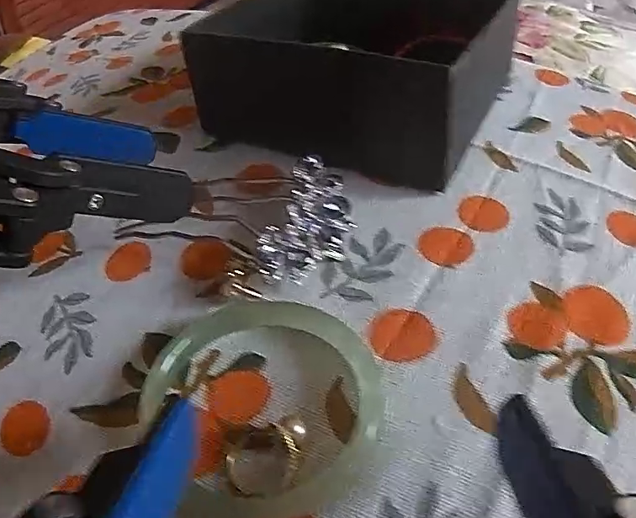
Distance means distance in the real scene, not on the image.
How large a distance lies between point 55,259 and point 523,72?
0.885 ft

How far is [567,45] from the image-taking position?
0.931 meters

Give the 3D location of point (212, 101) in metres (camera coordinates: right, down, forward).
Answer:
(-0.050, -0.074, 0.232)

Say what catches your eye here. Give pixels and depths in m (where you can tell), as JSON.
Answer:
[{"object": "comb", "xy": [308, 218], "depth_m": 0.192}, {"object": "pale green bangle", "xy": [350, 349]}, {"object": "gold ring", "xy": [266, 451]}]

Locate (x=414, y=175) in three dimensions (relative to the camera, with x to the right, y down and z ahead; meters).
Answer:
(0.038, -0.033, 0.204)

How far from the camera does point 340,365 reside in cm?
15.5

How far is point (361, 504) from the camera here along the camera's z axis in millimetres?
125

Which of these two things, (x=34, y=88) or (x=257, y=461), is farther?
(x=34, y=88)

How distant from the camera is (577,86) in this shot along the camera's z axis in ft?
0.865

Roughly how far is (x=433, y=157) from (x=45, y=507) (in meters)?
0.171

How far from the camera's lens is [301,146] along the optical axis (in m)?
0.224

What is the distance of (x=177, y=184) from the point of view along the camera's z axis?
16.7cm

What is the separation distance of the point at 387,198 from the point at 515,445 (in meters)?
0.128

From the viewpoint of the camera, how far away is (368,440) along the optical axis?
136 millimetres

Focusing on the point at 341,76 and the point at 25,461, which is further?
the point at 341,76

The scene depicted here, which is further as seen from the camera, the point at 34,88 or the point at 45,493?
the point at 34,88

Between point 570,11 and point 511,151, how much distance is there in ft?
3.757

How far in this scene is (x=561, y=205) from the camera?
19.6cm
